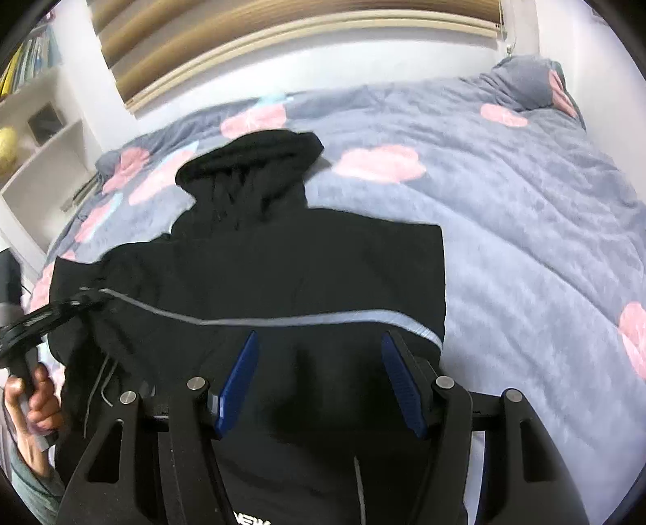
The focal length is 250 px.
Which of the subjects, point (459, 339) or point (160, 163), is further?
point (160, 163)

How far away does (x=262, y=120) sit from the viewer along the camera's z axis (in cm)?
58.5

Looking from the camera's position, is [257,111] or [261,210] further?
[257,111]

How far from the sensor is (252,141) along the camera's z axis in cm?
37.8

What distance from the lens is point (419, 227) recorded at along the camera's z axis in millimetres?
250

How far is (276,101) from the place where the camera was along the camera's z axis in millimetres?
630

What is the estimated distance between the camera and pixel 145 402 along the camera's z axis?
6.2 centimetres

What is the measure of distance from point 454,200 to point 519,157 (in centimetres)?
21.4

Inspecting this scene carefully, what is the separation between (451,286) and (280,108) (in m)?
0.626

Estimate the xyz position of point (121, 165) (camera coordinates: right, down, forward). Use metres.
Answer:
(-0.824, -0.401, 0.714)

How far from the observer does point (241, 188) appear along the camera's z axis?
365 millimetres

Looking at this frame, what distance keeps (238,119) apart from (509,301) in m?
0.756

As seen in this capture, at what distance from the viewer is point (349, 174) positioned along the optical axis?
0.373 meters

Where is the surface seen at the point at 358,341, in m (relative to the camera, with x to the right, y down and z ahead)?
(0.027, 0.060, 0.180)

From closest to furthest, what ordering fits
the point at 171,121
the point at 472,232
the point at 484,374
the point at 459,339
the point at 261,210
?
the point at 484,374 < the point at 459,339 < the point at 472,232 < the point at 261,210 < the point at 171,121

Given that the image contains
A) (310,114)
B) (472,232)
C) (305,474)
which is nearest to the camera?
(305,474)

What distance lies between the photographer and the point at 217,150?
39.0 cm

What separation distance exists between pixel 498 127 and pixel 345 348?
1.793 ft

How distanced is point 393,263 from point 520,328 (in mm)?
144

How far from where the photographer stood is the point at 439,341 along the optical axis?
6.96 inches

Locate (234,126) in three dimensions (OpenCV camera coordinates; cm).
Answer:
(-25.1, -38.7, 60.4)

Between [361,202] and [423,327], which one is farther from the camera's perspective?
[361,202]

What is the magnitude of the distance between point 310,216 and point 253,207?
0.094 meters
